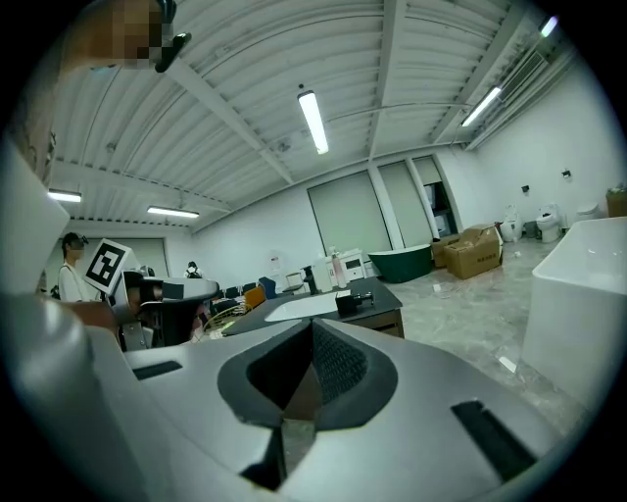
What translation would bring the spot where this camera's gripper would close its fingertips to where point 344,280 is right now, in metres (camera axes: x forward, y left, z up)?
(0.779, -0.202, -0.142)

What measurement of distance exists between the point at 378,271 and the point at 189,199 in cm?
437.4

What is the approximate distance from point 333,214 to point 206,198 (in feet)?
10.149

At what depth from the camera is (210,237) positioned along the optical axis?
4169 millimetres

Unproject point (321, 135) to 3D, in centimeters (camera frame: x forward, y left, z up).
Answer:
(183.3, -13.3, 163.1)

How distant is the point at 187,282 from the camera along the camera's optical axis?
0.493ft

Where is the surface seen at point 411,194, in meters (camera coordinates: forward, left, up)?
(3.079, -2.401, 1.315)

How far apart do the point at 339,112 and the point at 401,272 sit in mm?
2891

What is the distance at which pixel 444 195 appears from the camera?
117.24 inches

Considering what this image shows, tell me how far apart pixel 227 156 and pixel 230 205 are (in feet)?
6.286

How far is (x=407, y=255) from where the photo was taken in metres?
2.375

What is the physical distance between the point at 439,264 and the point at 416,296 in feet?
3.783

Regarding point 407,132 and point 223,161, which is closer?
point 223,161

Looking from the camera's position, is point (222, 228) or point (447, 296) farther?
point (222, 228)

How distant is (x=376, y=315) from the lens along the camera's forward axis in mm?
469

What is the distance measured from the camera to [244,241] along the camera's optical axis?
3888 mm

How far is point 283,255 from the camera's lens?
144.08 inches

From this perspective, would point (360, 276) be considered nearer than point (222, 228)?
Yes

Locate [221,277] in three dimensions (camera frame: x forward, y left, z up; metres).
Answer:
(4.079, 2.765, -0.883)

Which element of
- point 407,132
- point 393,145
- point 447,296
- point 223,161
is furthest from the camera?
point 393,145

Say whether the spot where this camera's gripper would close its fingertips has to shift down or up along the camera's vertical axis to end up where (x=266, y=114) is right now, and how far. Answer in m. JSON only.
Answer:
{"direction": "up", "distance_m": 1.855}

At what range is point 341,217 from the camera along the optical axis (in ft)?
11.369

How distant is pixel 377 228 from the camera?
328.2 cm

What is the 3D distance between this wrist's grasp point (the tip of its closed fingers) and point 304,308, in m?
0.716

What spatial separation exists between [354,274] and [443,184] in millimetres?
3342

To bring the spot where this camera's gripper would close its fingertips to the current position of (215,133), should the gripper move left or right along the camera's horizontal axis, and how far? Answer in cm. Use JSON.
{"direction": "left", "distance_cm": 134.0}

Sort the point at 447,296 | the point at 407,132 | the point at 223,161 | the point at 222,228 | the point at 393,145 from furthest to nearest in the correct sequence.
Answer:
1. the point at 222,228
2. the point at 393,145
3. the point at 407,132
4. the point at 223,161
5. the point at 447,296
